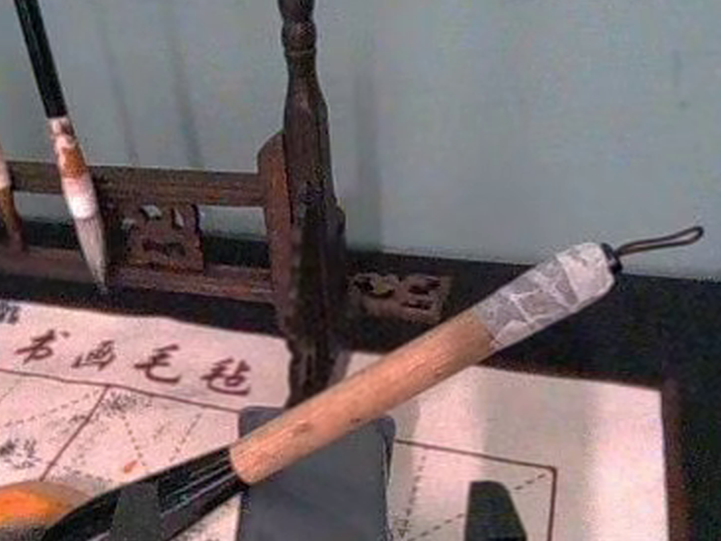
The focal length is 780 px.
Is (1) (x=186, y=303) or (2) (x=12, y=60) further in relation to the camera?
(2) (x=12, y=60)

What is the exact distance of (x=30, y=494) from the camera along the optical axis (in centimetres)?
28.7

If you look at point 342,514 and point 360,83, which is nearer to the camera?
point 342,514

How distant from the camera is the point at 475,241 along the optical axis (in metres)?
0.448

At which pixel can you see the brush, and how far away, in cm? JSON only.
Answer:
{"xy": [342, 403], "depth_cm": 21.4}

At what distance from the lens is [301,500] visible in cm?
22.8

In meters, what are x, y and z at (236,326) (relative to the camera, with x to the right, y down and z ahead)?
(-0.064, 0.029, 0.398)

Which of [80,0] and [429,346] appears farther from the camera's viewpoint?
[80,0]

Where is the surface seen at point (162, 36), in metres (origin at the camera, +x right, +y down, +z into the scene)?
(-0.109, -0.130, 0.421)

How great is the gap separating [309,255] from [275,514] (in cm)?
11.0

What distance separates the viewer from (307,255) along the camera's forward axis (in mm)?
302

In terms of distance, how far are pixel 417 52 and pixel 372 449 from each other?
0.727 feet

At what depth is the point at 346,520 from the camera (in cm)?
22.4

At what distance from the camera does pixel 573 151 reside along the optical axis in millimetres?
402

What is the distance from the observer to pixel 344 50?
400 mm

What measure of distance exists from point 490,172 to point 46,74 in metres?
0.232

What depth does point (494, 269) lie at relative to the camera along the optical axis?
0.437m

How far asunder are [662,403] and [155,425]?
8.56 inches
